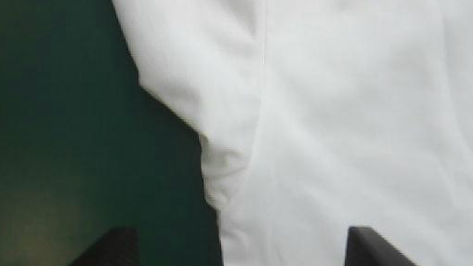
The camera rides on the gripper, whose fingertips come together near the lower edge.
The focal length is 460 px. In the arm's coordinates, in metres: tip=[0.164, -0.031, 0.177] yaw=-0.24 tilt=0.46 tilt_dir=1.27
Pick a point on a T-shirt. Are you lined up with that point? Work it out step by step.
T-shirt: at (354, 77)
Where the gripper would land: (238, 223)
Error right in the image ~ 0.061 m
Error up in the image ~ 0.071 m
Image right, in the arm's axes = (cos(yaw), sin(yaw)) = (cos(-0.24), sin(-0.24)) = (0.971, -0.238)
Image up, in the arm's axes = (-sin(yaw), cos(yaw)) = (0.238, 0.971)
Move = error right * image right + error up * image up = 0.061 * (0.971, -0.238) + 0.071 * (0.238, 0.971) = (0.076, 0.054) m
Goal = tip + move = (0.164, -0.031) + (0.076, 0.054) = (0.240, 0.023) m
Length of the move = sqrt(0.076**2 + 0.054**2) = 0.093 m
Lined up (within 0.02 m)? 0.093 >= 0.02, so no
